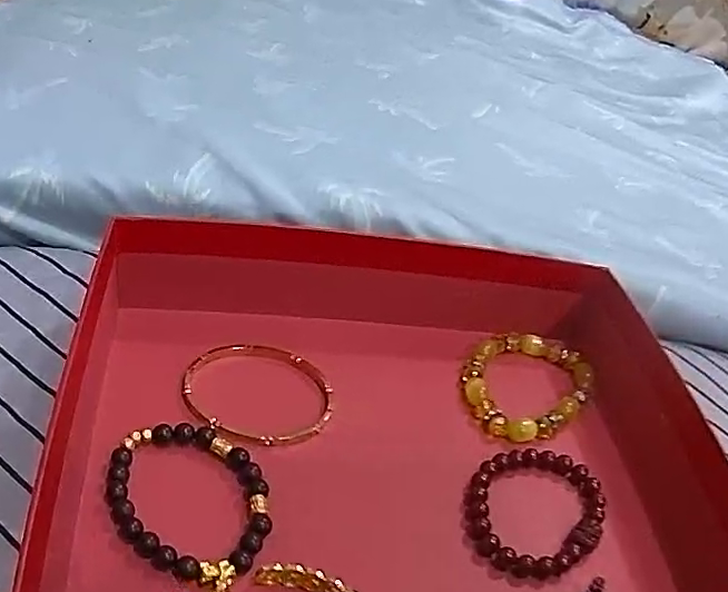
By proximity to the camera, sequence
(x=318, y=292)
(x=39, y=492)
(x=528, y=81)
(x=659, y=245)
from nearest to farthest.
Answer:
(x=39, y=492) → (x=318, y=292) → (x=659, y=245) → (x=528, y=81)

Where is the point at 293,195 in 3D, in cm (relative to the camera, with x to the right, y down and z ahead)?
(-3.5, -5.2, 34.6)

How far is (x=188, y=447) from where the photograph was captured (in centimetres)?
24.4

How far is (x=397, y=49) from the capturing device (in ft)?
2.06

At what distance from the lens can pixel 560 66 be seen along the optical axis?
756 mm

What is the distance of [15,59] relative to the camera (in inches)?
18.03

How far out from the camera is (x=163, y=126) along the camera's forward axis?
37.9 centimetres

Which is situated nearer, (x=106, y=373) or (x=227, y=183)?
(x=106, y=373)

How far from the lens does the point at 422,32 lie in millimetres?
715

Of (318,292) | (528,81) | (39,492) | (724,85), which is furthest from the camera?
(724,85)

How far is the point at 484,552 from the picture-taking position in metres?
0.23

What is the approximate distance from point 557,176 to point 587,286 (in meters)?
0.14

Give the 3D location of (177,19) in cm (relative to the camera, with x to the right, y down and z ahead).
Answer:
(-16.5, -27.1, 60.3)

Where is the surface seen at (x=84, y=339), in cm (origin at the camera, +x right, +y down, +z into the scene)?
(-9.5, 1.3, 22.1)

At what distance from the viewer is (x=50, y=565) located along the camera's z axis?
166 millimetres

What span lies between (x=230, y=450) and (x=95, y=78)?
1.042 feet

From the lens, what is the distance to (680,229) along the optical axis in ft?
1.46

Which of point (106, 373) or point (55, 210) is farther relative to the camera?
point (55, 210)

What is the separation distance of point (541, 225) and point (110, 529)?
0.28 m

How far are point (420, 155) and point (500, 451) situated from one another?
0.21m

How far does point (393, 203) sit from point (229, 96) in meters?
0.16

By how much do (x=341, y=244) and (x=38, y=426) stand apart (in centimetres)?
15.0

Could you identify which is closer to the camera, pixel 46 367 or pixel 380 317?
pixel 46 367
